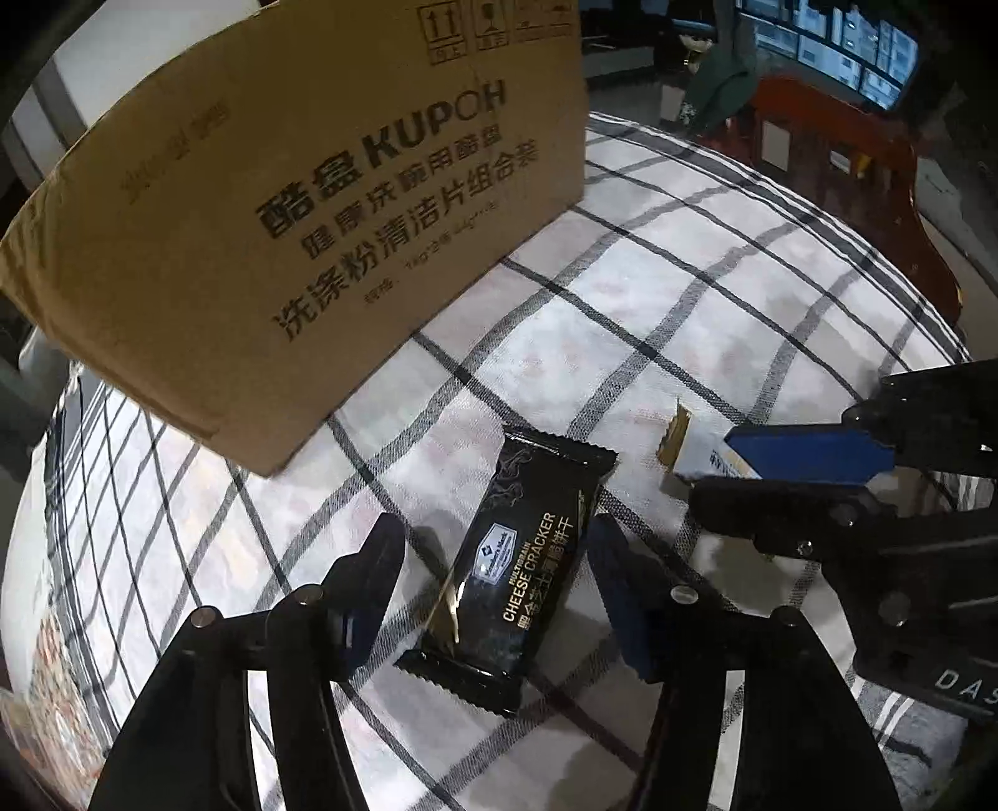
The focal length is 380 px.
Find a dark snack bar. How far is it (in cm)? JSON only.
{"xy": [497, 601], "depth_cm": 10.8}
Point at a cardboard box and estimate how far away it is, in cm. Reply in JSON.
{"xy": [282, 204], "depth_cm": 8.4}
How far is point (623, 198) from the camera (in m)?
0.197
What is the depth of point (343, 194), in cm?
9.7
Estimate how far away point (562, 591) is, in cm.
11.7
